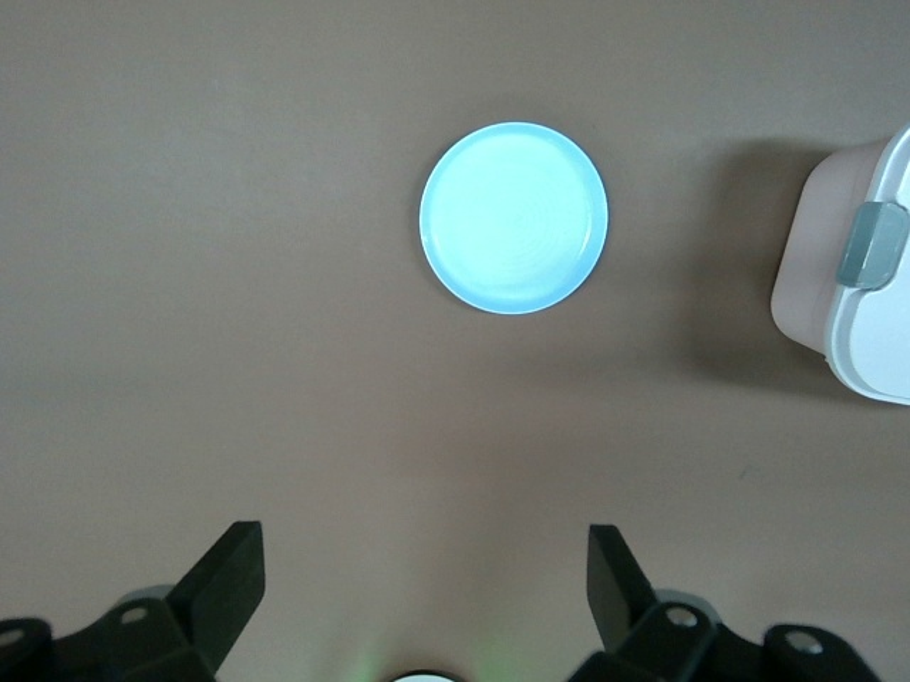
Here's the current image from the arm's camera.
Left or right: which way must the jaws travel to line up with the box at pixel <860, 284>?
A) left
B) right
B
Determine how far the end effector tips are from the blue plate at pixel <514, 218>.
A) 0.445 m
B) 0.227 m
A
wrist view, fingers at the box at pixel <860, 284>, up or down?
A) down
B) up
B
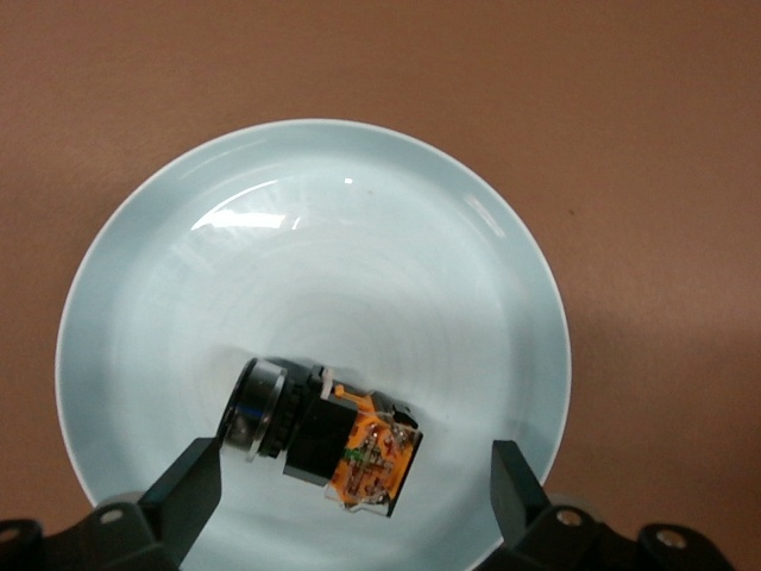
Determine how far the end effector tips are from the blue plate at pixel <334, 263>.
A) 0.383 m
B) 0.130 m
C) 0.076 m
D) 0.223 m
C
wrist view, fingers at the orange switch at pixel <327, 438>, up or down?
A) down
B) up
B
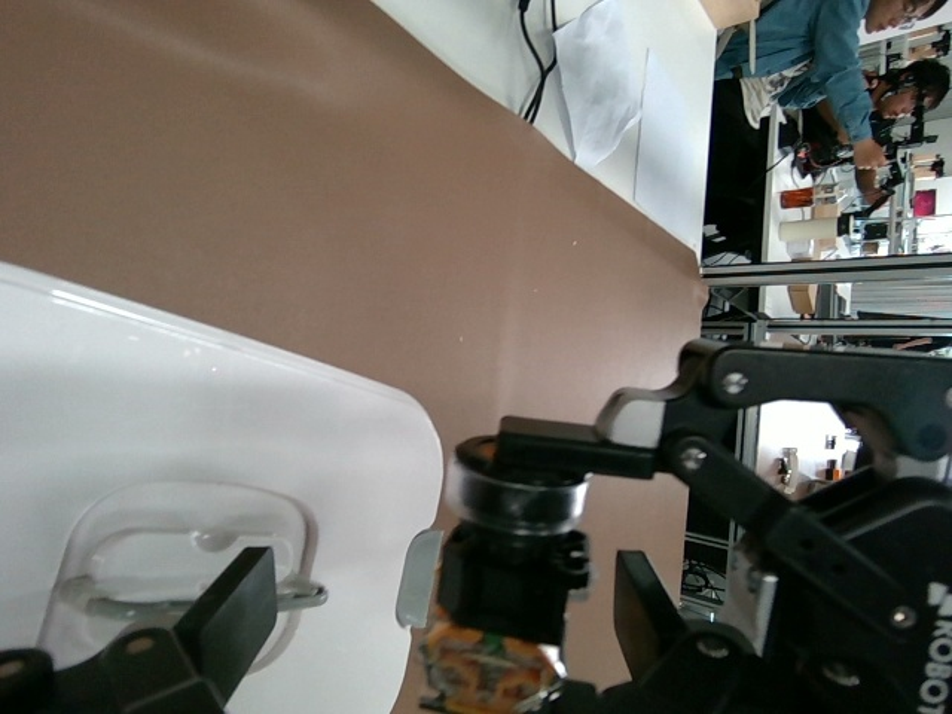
Determine how far the end effector tips are from the orange switch at pixel <506, 580>.
A) 0.073 m
B) 0.041 m
C) 0.131 m
D) 0.237 m
B
